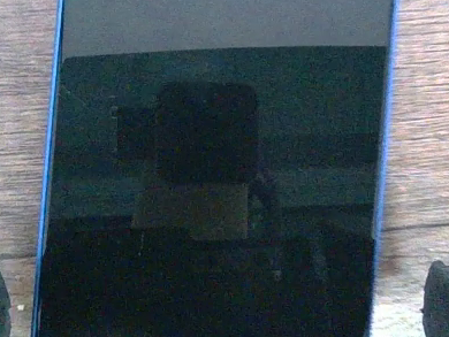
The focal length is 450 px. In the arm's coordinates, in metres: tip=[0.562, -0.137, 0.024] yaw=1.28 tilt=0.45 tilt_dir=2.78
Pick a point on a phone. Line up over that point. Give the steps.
Phone: pixel (212, 188)
Where the gripper would land: (215, 295)
Gap right in the image: about -0.001 m
Gap up in the image: about 0.023 m
Image right, in the arm's axes = (cos(yaw), sin(yaw)) = (cos(1.28), sin(1.28)) = (0.287, 0.958)
Image up, in the arm's axes = (-sin(yaw), cos(yaw)) = (-0.958, 0.287)
Move = gap right * image right + gap up * image up = -0.001 * (0.287, 0.958) + 0.023 * (-0.958, 0.287) = (-0.022, 0.006) m
Target = tip + move = (0.562, -0.137) + (-0.022, 0.006) = (0.540, -0.131) m
Distance to move = sqrt((-0.022)^2 + 0.006^2) = 0.023 m
Lined up before moving (within 0.02 m)? 0.023 >= 0.02, so no
